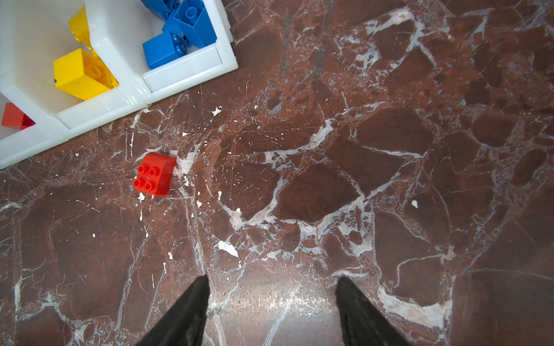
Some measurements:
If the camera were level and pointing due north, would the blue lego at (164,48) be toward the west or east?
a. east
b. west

b. west

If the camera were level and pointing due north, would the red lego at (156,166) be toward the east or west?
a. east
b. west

b. west

